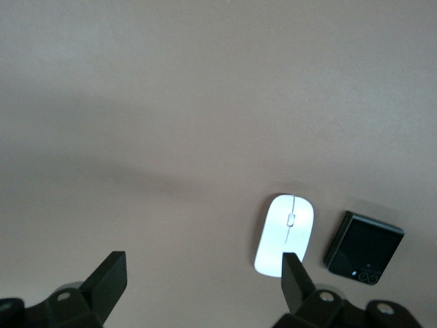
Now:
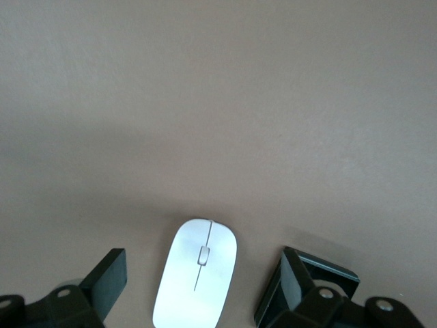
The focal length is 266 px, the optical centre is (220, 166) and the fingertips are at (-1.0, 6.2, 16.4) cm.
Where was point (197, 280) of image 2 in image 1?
[287, 236]
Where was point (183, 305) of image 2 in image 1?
[277, 253]
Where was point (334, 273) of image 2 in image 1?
[384, 229]
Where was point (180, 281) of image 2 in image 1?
[275, 237]
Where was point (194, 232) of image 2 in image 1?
[282, 205]
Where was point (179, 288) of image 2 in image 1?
[275, 242]
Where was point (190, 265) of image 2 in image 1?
[281, 227]
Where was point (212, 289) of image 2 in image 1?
[298, 242]
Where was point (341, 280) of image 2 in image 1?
[390, 233]
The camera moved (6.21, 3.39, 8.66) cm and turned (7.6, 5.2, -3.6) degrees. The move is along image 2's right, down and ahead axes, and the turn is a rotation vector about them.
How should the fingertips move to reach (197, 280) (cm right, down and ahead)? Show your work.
Match in image 1: (287, 236)
Lens distortion: small
Corrected for the turn = (287, 236) rotated by (-7.6, -5.2, 3.6) degrees = (259, 277)
Disparity in x = 259 − 197 = 62 px
Pixels from centre = 259 − 220 = 39 px
Depth = (focal length × move right − pixels from centre × move ahead) / disparity = (266 × 6.21 − 39 × 8.66) / 62 = (1651.86 − 337.74) / 62 = 1314.12 / 62 = 21.2 cm
Right of the camera = (x − centre x) × depth / focal length = (197 − 220) × 21.2 / 266 = -1.8 cm
Down from the camera = (y − centre y) × depth / focal length = (280 − 166) × 21.2 / 266 = 9.1 cm
Offset = (right, down, depth) − fingertips = (-1.8, 9.1, 21.2) − (-1.0, 6.2, 16.4) = (-0.8, 2.9, 4.8) cm
Between the fingers? no
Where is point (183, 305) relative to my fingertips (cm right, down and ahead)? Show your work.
Match in image 1: (277, 253)
Lens distortion: small
Corrected for the turn = (277, 253) rotated by (-7.6, -5.2, 3.6) degrees = (248, 295)
Disparity in x = 248 − 183 = 65 px
Pixels from centre = 248 − 220 = 28 px
Depth = (focal length × move right − pixels from centre × move ahead) / disparity = (266 × 6.21 − 28 × 8.66) / 65 = (1651.86 − 242.48) / 65 = 1409.38 / 65 = 21.7 cm
Right of the camera = (x − centre x) × depth / focal length = (183 − 220) × 21.7 / 266 = -3.0 cm
Down from the camera = (y − centre y) × depth / focal length = (305 − 166) × 21.7 / 266 = 11.3 cm
Offset = (right, down, depth) − fingertips = (-3.0, 11.3, 21.7) − (-1.0, 6.2, 16.4) = (-2.0, 5.1, 5.3) cm
Between the fingers? no
